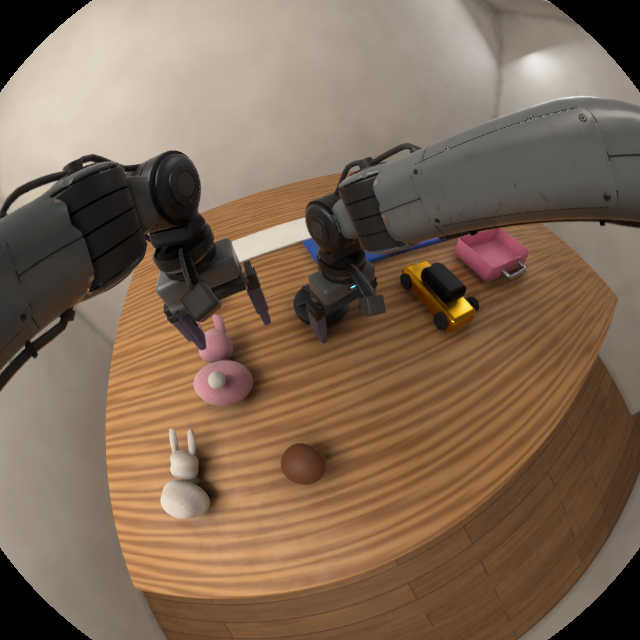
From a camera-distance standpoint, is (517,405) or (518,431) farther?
(517,405)

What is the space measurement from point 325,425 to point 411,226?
0.299 meters

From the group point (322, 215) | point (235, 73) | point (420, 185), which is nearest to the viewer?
point (420, 185)

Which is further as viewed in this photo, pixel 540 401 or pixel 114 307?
pixel 114 307

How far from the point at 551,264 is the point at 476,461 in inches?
28.58

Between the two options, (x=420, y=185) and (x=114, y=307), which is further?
(x=114, y=307)

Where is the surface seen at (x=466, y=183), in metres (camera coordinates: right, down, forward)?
(0.085, -0.079, 0.103)

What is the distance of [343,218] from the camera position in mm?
230

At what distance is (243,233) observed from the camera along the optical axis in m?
0.714

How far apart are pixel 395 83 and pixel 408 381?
5.075 ft

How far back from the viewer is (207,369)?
33.9cm

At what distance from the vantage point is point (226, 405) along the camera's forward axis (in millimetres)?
336

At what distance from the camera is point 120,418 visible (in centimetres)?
35.3

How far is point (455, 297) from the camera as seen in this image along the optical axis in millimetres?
390

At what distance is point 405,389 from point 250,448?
267 mm

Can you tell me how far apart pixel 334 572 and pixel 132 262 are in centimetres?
42.1

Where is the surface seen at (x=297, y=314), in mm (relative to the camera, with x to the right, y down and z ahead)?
(-42, -10, 441)

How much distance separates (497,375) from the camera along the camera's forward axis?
0.345 metres

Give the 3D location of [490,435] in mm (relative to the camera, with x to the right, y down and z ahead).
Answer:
(280, 189, 285)

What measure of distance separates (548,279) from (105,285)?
917mm

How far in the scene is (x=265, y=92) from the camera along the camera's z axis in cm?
72.5

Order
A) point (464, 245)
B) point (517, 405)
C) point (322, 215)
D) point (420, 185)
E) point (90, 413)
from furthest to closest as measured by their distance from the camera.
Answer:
1. point (90, 413)
2. point (464, 245)
3. point (517, 405)
4. point (322, 215)
5. point (420, 185)

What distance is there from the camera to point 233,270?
9.17 inches
